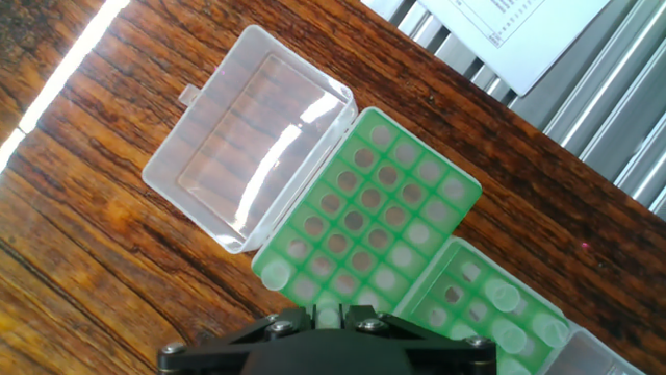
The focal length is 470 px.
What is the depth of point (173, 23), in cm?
40.8
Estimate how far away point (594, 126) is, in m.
0.417
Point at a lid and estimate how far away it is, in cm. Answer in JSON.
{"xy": [264, 123], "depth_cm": 40.9}
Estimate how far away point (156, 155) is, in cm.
40.9
